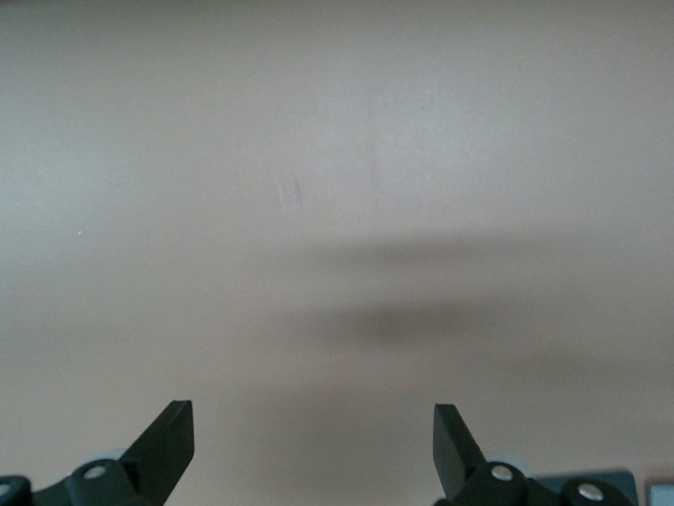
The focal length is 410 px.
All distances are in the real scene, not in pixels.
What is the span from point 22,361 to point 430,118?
2.043 ft

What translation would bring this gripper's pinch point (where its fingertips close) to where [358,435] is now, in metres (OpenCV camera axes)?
(0.033, 0.157, 0.336)

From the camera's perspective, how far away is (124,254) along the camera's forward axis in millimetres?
507

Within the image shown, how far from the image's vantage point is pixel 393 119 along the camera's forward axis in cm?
42.7

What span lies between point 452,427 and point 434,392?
370mm

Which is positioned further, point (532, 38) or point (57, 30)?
point (57, 30)

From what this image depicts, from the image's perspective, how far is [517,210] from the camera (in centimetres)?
42.5

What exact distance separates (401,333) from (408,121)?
0.764 feet

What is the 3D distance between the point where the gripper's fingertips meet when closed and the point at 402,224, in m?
0.309

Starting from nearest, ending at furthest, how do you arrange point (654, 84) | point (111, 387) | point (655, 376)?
point (654, 84) < point (655, 376) < point (111, 387)

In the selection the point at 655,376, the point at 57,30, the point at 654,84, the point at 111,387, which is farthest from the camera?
the point at 111,387

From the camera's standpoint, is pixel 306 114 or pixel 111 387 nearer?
pixel 306 114

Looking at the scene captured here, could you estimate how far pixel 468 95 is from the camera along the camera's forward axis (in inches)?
16.20

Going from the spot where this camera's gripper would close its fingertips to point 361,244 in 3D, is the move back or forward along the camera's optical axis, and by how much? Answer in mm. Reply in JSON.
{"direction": "forward", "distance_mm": 293}

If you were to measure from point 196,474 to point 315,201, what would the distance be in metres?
0.405

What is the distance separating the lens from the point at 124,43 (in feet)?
1.498

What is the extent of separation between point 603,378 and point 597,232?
0.532 feet

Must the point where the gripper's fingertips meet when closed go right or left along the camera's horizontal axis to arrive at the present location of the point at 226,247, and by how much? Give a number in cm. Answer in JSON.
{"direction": "left", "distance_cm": 12.4}

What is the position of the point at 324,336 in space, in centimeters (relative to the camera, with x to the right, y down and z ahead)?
(-1.8, 9.4, 48.4)

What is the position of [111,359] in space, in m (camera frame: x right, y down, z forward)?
(-0.305, 0.136, 0.538)

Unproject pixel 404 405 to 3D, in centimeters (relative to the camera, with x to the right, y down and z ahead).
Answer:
(7.7, 17.5, 48.4)

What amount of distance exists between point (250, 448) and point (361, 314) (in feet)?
0.782

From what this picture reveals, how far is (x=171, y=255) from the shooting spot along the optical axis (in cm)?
49.7

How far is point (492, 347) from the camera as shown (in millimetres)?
455

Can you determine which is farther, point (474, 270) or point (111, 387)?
point (111, 387)

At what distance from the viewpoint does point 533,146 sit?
411mm

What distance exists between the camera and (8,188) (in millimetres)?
515
